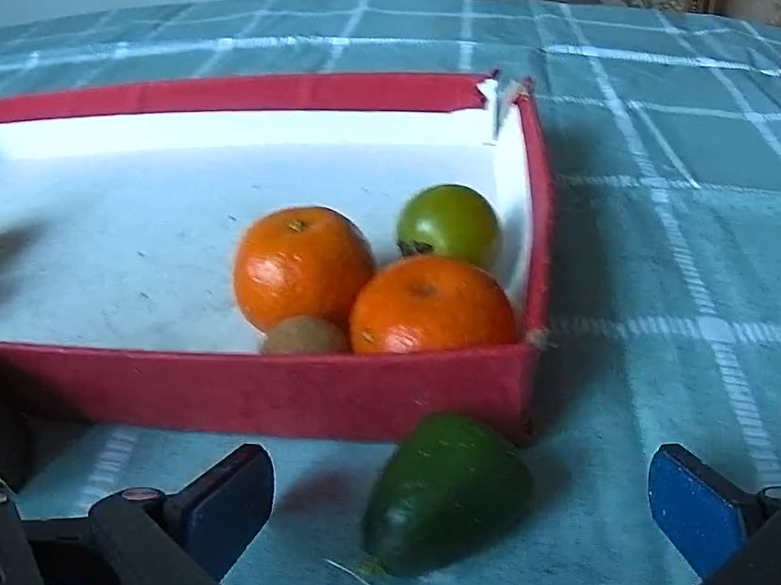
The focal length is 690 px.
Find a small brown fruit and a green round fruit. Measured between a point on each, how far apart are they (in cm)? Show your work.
Small brown fruit: pixel (304, 335), depth ≈ 17.8 cm
Green round fruit: pixel (451, 225), depth ≈ 21.6 cm
Offset across the image ≈ 5.0 cm
Depth offset = 21.6 - 17.8 = 3.8 cm
Total distance = √(offset across the image² + depth offset²) = √(5.0² + 3.8²) = 6.3 cm
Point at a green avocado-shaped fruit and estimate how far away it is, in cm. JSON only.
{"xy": [446, 494], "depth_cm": 14.1}
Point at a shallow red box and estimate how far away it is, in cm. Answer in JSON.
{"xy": [246, 390], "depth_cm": 16.3}
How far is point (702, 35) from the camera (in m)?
0.54
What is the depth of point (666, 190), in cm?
30.1
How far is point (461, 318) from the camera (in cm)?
17.4
